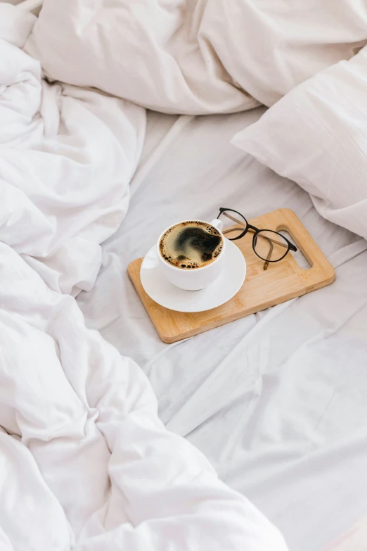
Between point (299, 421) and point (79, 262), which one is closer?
point (299, 421)

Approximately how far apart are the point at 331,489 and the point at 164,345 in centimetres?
27

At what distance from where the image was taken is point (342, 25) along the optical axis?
2.78 feet

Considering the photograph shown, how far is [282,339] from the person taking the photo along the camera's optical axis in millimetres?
671

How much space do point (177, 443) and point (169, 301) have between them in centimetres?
23

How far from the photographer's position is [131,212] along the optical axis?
2.73 feet

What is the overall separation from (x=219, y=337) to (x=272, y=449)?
0.56ft

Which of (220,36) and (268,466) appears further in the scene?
(220,36)

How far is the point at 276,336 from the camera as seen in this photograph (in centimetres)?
67

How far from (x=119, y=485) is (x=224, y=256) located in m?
0.33

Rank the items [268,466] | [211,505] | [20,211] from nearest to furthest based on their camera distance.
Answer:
[211,505]
[268,466]
[20,211]

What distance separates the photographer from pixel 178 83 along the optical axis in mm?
864

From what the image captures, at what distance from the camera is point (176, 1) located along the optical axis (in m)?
0.87

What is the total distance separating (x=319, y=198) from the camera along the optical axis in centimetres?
81

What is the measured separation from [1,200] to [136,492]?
388 mm

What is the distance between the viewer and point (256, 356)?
65cm

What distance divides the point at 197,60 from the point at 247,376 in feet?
1.83

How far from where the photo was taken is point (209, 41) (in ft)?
2.87

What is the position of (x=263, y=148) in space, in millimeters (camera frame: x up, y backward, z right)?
(200, -810, 126)

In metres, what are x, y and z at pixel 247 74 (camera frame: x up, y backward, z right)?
(0.34, -0.87, 0.11)

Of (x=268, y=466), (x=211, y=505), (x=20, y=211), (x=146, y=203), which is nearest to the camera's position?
(x=211, y=505)

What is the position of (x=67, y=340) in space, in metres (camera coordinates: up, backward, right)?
(-0.08, -0.61, -0.14)

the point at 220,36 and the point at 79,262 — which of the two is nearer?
the point at 79,262
